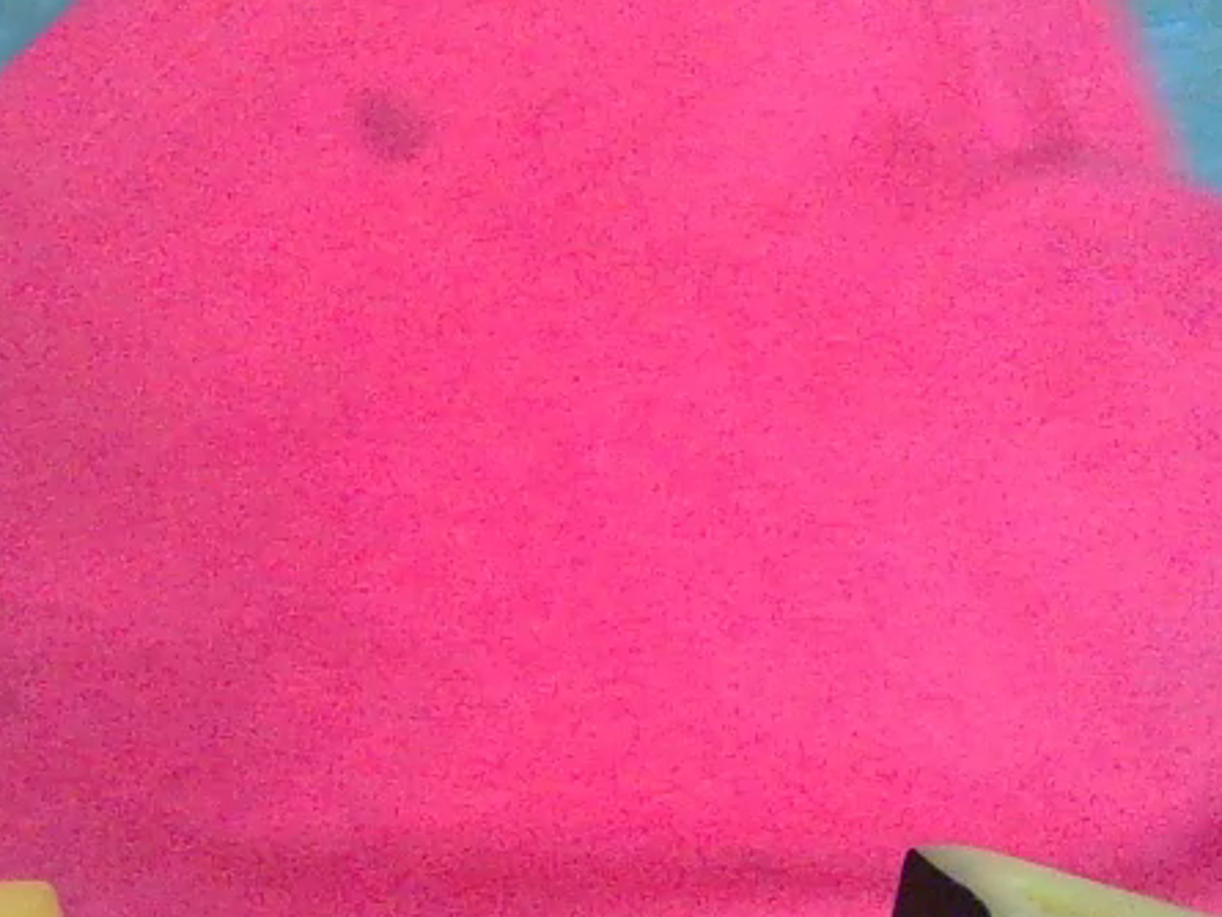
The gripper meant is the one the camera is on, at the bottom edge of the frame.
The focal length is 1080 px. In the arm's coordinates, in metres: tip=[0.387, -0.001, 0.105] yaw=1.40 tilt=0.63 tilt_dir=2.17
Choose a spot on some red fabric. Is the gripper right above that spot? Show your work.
Red fabric: pixel (501, 479)
Going straight down, the gripper lands at: (217, 709)
Offset right in the picture ≈ 0.053 m
Offset up in the picture ≈ 0.036 m
Picture right, in the arm's axes = (cos(yaw), sin(yaw)) = (cos(1.40), sin(1.40)) = (0.170, 0.985)
Picture up, in the arm's axes = (-sin(yaw), cos(yaw)) = (-0.985, 0.170)
Move = offset right × picture right + offset up × picture up = 0.053 × (0.170, 0.985) + 0.036 × (-0.985, 0.170) = (-0.026, 0.058) m
Goal = tip + move = (0.387, -0.001) + (-0.026, 0.058) = (0.361, 0.057) m
Length of the move = √((-0.026)² + 0.058²) = 0.064 m
Lined up (within 0.02 m)? 0.064 ≥ 0.02, so no
